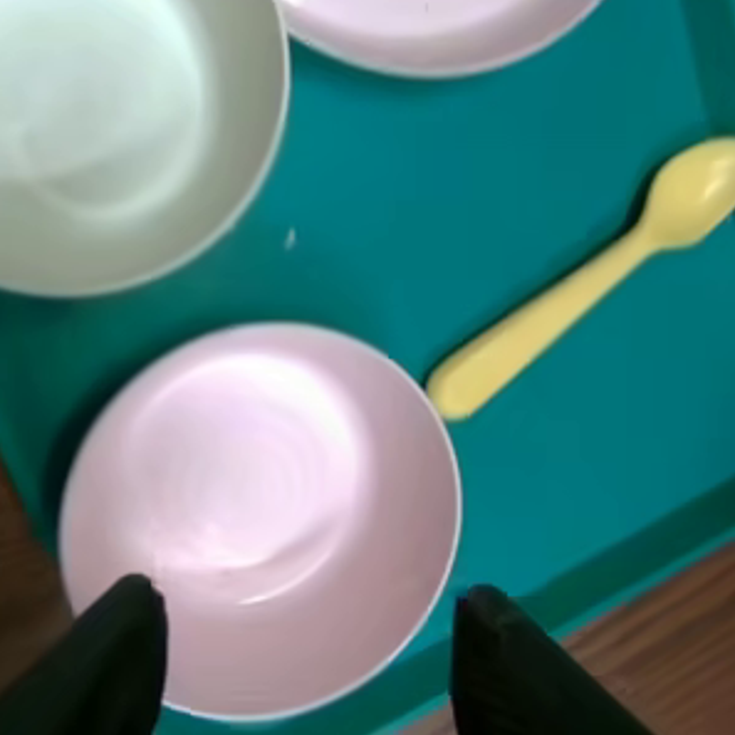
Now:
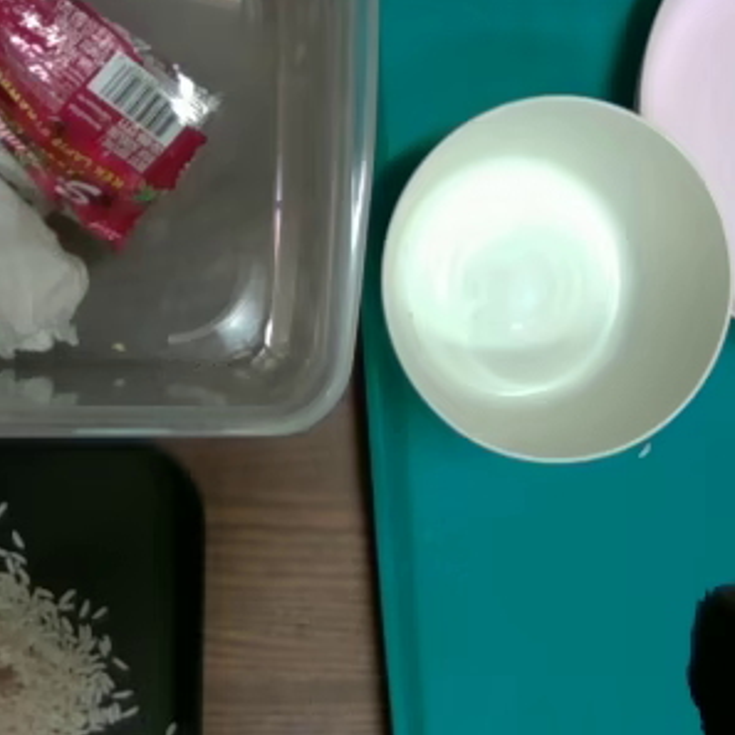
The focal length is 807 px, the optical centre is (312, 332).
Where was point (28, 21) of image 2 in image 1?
out of view
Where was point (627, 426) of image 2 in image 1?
[219, 216]
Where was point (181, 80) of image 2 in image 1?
out of view
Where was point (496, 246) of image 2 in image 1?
[27, 46]
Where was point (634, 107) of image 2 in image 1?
out of view
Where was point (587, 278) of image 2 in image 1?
[155, 55]
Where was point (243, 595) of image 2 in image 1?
out of view
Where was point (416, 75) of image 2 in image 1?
out of view
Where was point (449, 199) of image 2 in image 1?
out of view
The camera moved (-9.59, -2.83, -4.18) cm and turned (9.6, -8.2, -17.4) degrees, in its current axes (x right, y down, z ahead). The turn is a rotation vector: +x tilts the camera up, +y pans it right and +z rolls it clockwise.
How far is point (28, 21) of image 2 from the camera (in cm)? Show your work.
In image 1: out of view, so can't triangulate
Estimated depth ≈ 24.2 cm
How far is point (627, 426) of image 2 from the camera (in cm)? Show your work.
In image 1: (219, 216)
Lens distortion: small
Corrected for the turn = (219, 216) rotated by (-9.6, 8.2, 17.4) degrees = (352, 346)
Disparity in x = 352 − 627 = -275 px
Pixels from centre = 352 − 312 = 40 px
Depth = (focal length × move right − pixels from centre × move ahead) / disparity = (807 × (-9.59) − 40 × (-4.18)) / (-275) = (-7739.13 − (-167.2)) / (-275) = -7571.93 / (-275) = 27.5 cm
